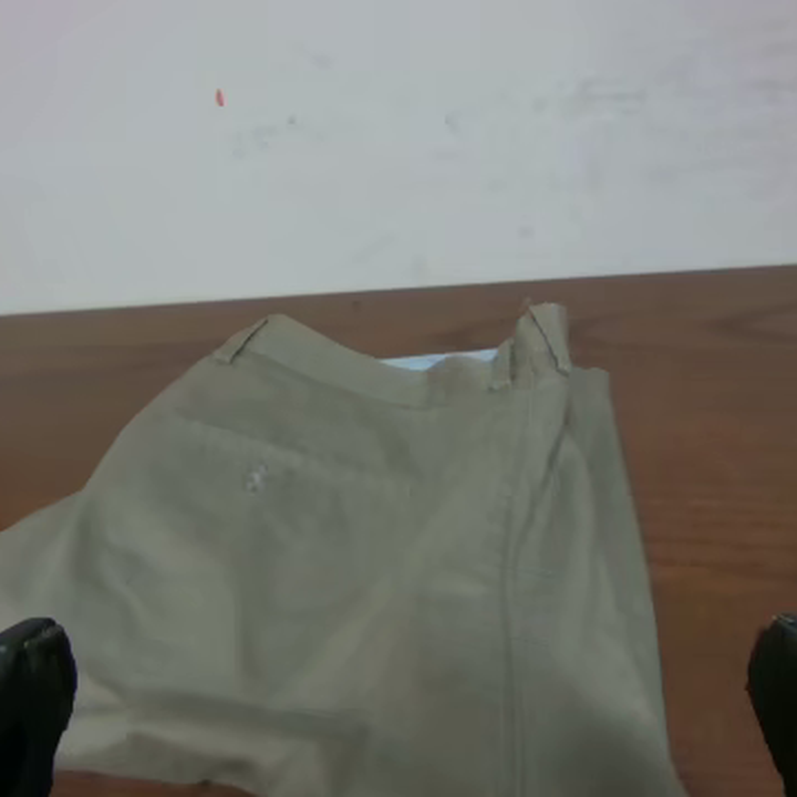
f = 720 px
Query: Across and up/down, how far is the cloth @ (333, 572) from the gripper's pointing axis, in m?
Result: Left 0.033 m / down 0.118 m.
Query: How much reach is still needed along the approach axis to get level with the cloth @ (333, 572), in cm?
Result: 15.9 cm.
